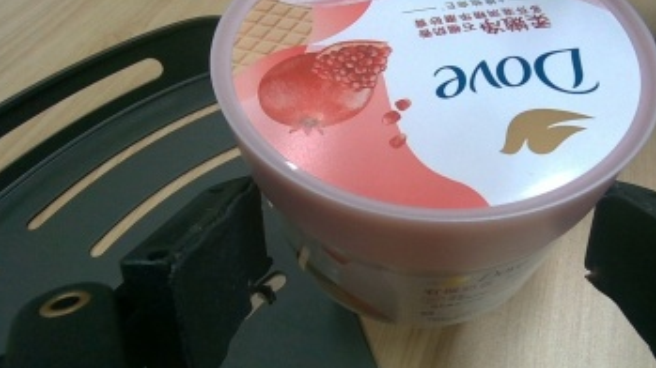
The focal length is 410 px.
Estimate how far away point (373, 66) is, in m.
0.07
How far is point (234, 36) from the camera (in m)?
0.08
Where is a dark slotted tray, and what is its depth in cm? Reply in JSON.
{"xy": [299, 367], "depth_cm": 15.9}
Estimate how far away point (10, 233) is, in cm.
19.6
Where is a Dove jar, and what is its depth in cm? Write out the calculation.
Location: (440, 87)
Opposite edges: (239, 143), (643, 143)
Size in pixels = 643 - 239 = 404 px
Real size ~ 6.7 cm
Depth = focal length * real size / size in pixels = 410 * 6.7 / 404 = 6.8 cm
